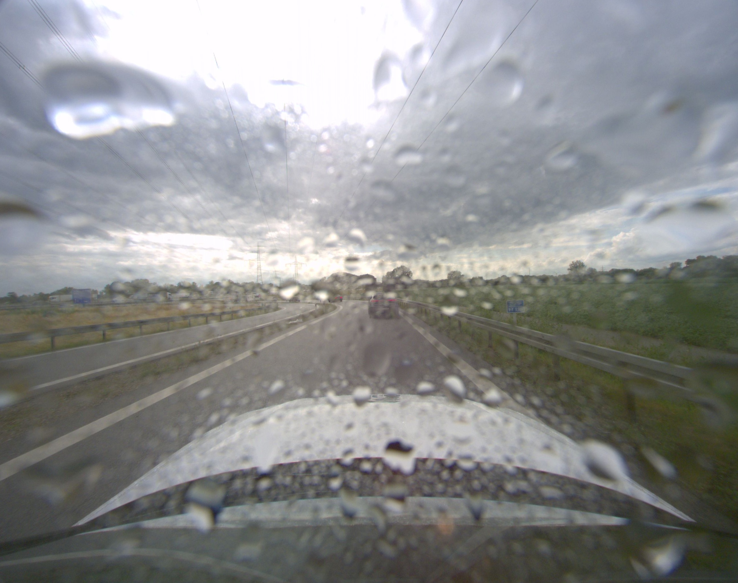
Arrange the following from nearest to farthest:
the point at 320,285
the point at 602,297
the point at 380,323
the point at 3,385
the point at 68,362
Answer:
the point at 3,385 < the point at 68,362 < the point at 380,323 < the point at 320,285 < the point at 602,297

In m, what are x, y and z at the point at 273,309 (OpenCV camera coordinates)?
(-14.82, 2.83, 40.72)

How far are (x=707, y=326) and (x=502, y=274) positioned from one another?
61.6 feet

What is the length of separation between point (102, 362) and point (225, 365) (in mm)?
3994

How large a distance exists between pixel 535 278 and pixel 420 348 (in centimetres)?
357

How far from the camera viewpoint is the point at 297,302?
70196 mm

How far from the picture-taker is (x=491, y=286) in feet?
25.2

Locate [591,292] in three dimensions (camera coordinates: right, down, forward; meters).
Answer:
(47.92, 0.59, 60.95)

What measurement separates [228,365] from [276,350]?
1.48m

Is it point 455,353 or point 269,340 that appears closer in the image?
point 455,353

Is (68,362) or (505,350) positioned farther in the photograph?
(68,362)

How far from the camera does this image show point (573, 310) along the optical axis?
26.8 meters

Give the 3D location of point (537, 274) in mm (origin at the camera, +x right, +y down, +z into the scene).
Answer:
(4323, -410, 7298)

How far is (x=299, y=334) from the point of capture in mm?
10210

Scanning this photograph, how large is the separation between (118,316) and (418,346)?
49.9 meters

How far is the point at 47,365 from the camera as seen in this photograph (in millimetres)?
7146

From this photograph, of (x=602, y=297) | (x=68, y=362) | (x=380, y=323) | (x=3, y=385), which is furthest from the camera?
(x=602, y=297)

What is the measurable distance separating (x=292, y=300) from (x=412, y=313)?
6016 centimetres

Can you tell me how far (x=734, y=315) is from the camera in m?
22.0

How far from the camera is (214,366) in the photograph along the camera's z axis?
5807mm

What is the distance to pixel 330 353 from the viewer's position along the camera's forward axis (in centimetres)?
677

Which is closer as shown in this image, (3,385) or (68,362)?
(3,385)

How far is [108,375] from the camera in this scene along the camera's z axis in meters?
5.93
